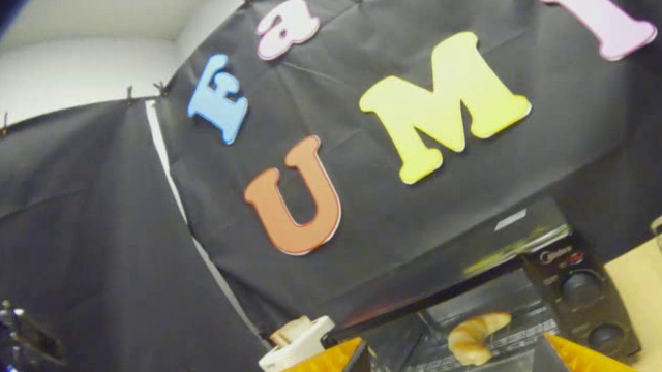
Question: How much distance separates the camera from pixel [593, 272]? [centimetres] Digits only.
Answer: 20.9

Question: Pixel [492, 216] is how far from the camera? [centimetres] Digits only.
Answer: 65.0

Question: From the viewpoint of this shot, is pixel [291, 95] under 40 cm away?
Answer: no

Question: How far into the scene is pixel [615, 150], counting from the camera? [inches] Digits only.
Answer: 19.1

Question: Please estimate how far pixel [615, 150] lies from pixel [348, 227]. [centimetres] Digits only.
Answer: 67.1

